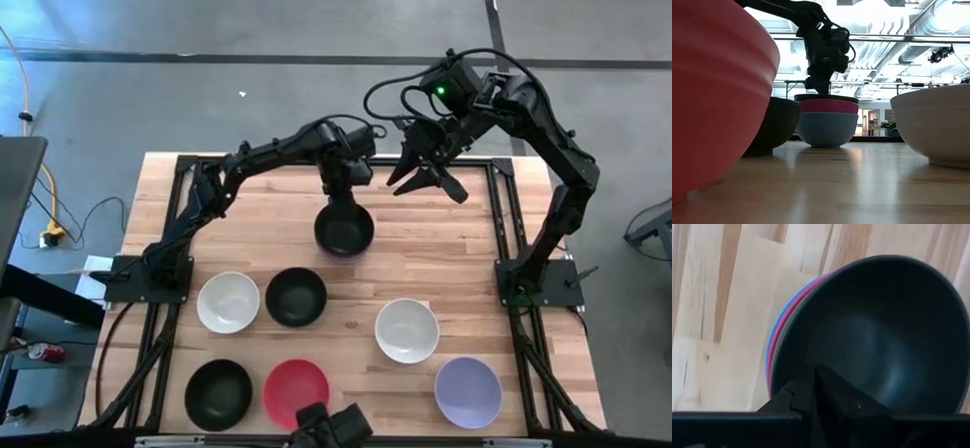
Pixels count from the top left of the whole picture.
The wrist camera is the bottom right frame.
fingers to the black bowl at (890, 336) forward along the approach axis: 2.3 inches
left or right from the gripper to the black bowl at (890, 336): right
